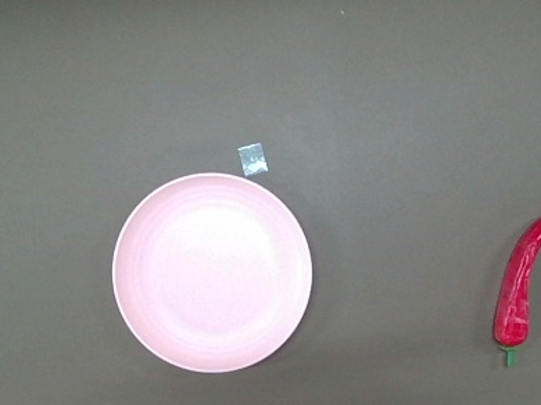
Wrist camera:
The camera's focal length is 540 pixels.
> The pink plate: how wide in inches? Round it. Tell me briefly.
Measured across, the pink plate comes to 8 inches.
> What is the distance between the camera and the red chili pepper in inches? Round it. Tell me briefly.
From the viewpoint of this photo, the red chili pepper is 21 inches away.
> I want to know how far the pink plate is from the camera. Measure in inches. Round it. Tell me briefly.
From the viewpoint of this photo, the pink plate is 22 inches away.
